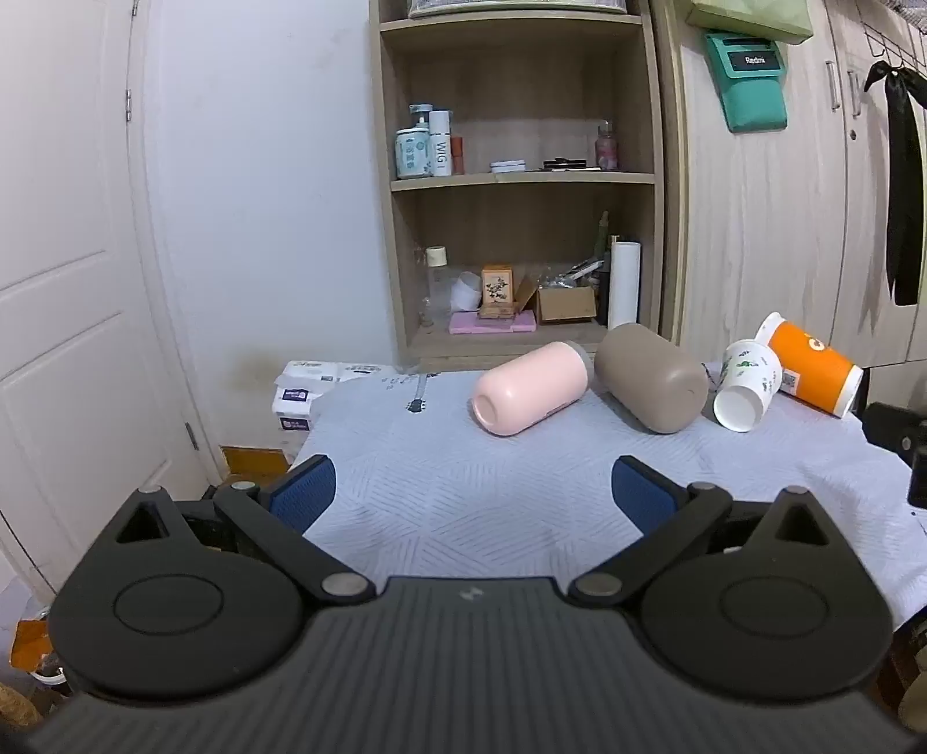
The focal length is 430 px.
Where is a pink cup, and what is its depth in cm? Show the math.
Pixel: (532, 385)
Endpoints: (517, 358), (547, 416)
Size in pixels = √((547 - 517)² + (416 - 358)²) = 65 px
Real size ≈ 5.8 cm
Distance from the camera = focal length × real size / size in pixels = 430 × 5.8 / 65 = 38.4 cm
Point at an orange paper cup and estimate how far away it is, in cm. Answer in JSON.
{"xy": [818, 375], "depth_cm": 34.9}
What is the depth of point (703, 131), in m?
0.55
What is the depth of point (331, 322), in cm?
116.5
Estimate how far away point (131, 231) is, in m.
0.94
